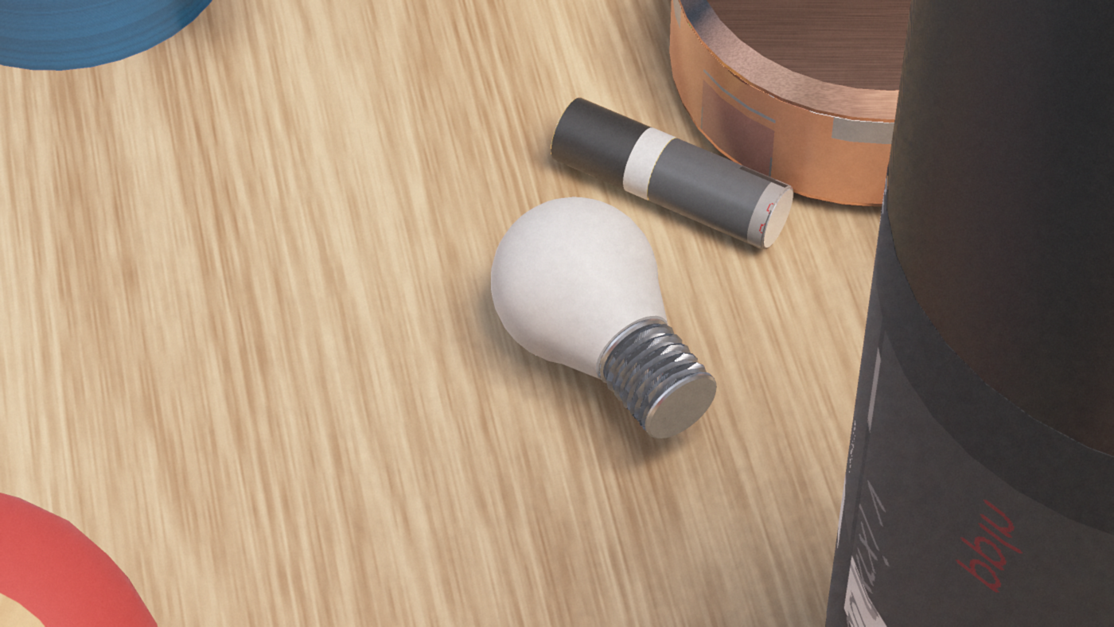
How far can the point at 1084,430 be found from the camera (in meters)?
0.325

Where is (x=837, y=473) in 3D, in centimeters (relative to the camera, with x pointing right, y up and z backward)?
(5.4, -3.1, -51.2)

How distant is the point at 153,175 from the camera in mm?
560

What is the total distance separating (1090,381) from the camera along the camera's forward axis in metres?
0.318

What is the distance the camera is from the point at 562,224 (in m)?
0.508

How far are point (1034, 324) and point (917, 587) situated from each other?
0.073 metres

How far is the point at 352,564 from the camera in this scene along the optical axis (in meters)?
0.500

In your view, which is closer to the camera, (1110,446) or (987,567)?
(1110,446)

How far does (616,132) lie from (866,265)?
0.058 metres

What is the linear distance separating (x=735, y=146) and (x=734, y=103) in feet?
0.041

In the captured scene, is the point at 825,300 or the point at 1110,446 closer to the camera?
the point at 1110,446

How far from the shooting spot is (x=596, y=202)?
516mm

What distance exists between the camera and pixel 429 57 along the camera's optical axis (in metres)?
0.580

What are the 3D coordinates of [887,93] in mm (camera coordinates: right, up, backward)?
(66, 44, -525)

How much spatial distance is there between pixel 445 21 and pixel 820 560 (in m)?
0.159

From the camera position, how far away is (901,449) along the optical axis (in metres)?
0.365

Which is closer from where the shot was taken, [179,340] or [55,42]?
[179,340]

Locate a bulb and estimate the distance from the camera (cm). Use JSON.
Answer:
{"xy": [598, 309], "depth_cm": 50.4}
